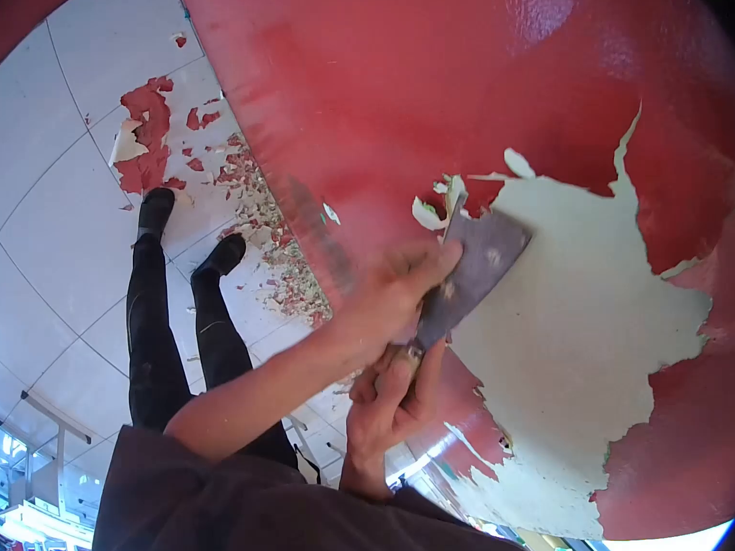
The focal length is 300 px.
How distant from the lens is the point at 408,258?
0.232m

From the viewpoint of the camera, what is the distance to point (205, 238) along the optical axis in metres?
0.987

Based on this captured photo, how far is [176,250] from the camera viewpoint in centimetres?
92.9

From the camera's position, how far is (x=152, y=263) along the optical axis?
0.748 m

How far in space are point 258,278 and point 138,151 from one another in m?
0.723

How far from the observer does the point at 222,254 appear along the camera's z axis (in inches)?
40.43

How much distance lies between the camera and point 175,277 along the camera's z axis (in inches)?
38.38

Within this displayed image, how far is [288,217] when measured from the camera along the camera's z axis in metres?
1.089

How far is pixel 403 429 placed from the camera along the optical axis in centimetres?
22.5

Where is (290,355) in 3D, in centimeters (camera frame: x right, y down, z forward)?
(-5.9, 6.2, 21.8)

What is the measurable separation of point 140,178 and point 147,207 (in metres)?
0.106

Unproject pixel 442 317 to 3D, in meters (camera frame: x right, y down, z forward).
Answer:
(0.056, 0.031, 0.213)

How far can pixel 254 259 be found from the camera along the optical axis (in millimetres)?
1150

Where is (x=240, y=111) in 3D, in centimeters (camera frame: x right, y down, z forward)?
(-40.9, -54.7, 80.1)
